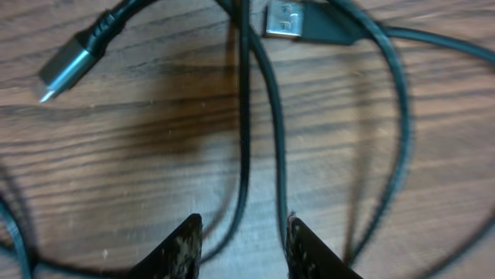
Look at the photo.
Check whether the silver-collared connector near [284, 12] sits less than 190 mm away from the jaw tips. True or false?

true

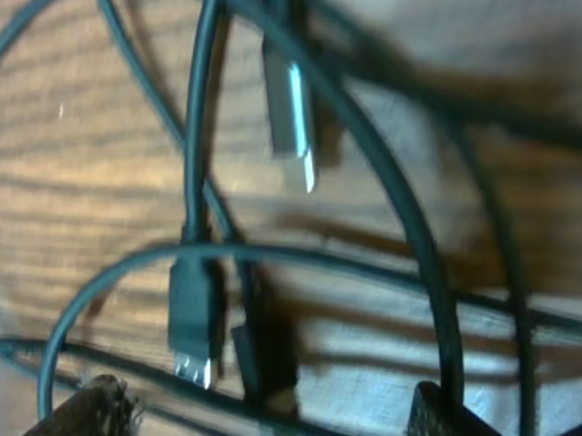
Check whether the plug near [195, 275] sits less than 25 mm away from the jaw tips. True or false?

false

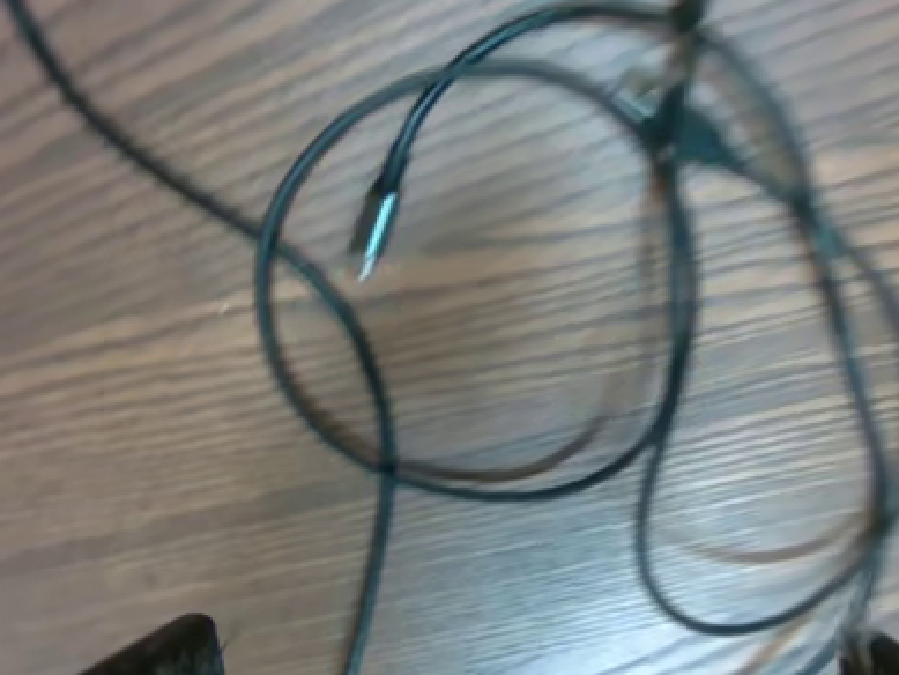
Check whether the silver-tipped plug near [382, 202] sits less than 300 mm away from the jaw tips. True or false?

true

